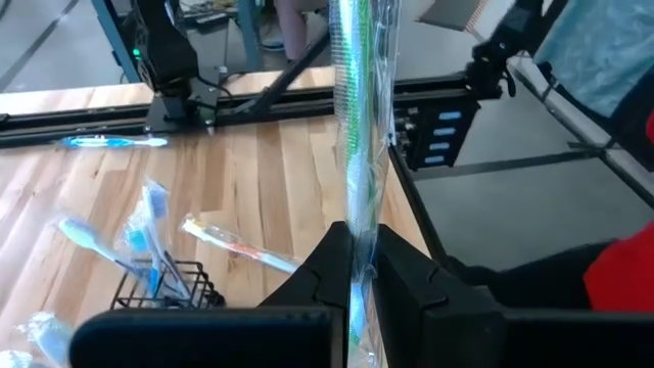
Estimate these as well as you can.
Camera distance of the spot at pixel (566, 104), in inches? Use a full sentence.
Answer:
From where the picture was taken, the spot at pixel (566, 104) is about 80.8 inches away.
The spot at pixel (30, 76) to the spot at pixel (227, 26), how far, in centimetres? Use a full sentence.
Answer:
From the spot at pixel (30, 76) to the spot at pixel (227, 26) it is 142.2 centimetres.
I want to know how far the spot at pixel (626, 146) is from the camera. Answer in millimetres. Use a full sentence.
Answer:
The camera sees the spot at pixel (626, 146) at a depth of 1748 millimetres.
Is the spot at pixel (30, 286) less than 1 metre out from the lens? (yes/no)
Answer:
Yes.
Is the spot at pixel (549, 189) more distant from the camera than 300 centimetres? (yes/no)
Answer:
No.
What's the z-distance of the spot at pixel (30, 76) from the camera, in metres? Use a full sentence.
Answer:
The distance between the lens and the spot at pixel (30, 76) is 2.316 metres.
